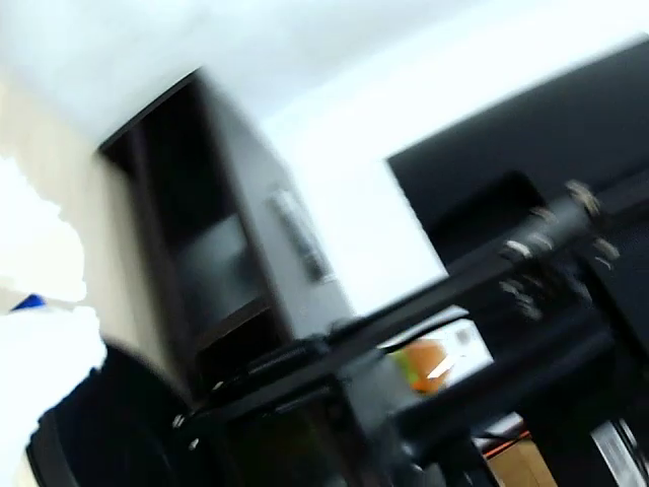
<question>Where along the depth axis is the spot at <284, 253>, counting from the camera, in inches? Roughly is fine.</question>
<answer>around 20 in</answer>
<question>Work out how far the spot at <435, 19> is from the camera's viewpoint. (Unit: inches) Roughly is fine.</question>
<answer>around 26 in</answer>
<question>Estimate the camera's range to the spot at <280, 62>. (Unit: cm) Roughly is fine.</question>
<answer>around 62 cm</answer>
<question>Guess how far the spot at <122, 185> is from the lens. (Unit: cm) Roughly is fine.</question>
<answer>around 57 cm</answer>
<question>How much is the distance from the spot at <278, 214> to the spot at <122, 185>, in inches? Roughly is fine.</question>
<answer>around 7 in</answer>
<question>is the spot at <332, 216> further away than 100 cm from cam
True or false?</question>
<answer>false</answer>
